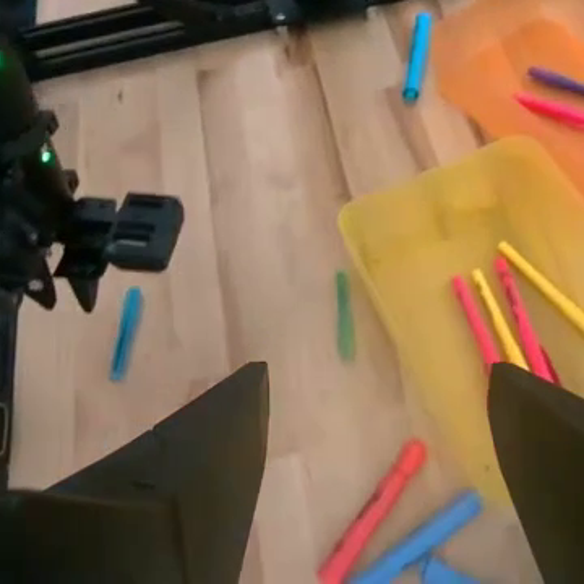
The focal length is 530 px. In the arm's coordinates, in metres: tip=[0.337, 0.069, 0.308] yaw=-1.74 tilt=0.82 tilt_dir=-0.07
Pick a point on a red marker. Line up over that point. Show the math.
Red marker: pixel (390, 495)
Spot straight below the gripper: (393, 503)
Gap right in the image ≈ -0.002 m
Gap up in the image ≈ 0.005 m
Image right, in the arm's axes = (cos(yaw), sin(yaw)) = (cos(-1.74), sin(-1.74)) = (-0.168, -0.986)
Image up, in the arm's axes = (-sin(yaw), cos(yaw)) = (0.986, -0.168)
Move = gap right × image right + gap up × image up = -0.002 × (-0.168, -0.986) + 0.005 × (0.986, -0.168) = (0.005, 0.001) m
Goal = tip + move = (0.337, 0.069) + (0.005, 0.001) = (0.342, 0.070) m
Distance to move = √(0.005² + 0.001²) = 0.005 m
Lined up before moving (within 0.02 m)? 0.005 < 0.02, so yes
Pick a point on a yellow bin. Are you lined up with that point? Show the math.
Yellow bin: pixel (425, 229)
Spot straight below the gripper: (393, 503)
Gap right in the image ≈ 0.042 m
Gap up in the image ≈ 0.242 m
Image right, in the arm's axes = (cos(yaw), sin(yaw)) = (cos(-1.74), sin(-1.74)) = (-0.168, -0.986)
Image up, in the arm's axes = (-sin(yaw), cos(yaw)) = (0.986, -0.168)
Move = gap right × image right + gap up × image up = 0.042 × (-0.168, -0.986) + 0.242 × (0.986, -0.168) = (0.232, -0.082) m
Goal = tip + move = (0.337, 0.069) + (0.232, -0.082) = (0.569, -0.013) m
Distance to move = √(0.232² + (-0.082)²) = 0.246 m
Lined up (within 0.02 m)? 0.246 ≥ 0.02, so no
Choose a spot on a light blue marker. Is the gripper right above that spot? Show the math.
Light blue marker: pixel (133, 297)
Spot straight below the gripper: (393, 503)
Gap right in the image ≈ -0.233 m
Gap up in the image ≈ 0.180 m
Image right, in the arm's axes = (cos(yaw), sin(yaw)) = (cos(-1.74), sin(-1.74)) = (-0.168, -0.986)
Image up, in the arm's axes = (-sin(yaw), cos(yaw)) = (0.986, -0.168)
Move = gap right × image right + gap up × image up = -0.233 × (-0.168, -0.986) + 0.180 × (0.986, -0.168) = (0.217, 0.199) m
Goal = tip + move = (0.337, 0.069) + (0.217, 0.199) = (0.554, 0.268) m
Distance to move = √(0.217² + 0.199²) = 0.294 m
Lined up (within 0.02 m)? 0.294 ≥ 0.02, so no
